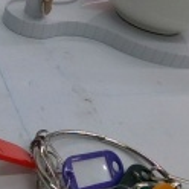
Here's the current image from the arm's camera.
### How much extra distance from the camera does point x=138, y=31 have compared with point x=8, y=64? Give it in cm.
Roughly 9.4 cm

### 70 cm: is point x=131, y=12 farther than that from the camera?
No

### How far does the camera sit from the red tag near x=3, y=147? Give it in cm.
Roughly 17.8 cm

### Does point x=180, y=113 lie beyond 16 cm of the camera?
Yes

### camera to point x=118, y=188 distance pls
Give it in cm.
Roughly 19.8 cm

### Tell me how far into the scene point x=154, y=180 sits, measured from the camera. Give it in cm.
Roughly 21.7 cm

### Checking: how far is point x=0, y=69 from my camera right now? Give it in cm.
Roughly 26.2 cm

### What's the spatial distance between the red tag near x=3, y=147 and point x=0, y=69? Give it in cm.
Roughly 10.1 cm

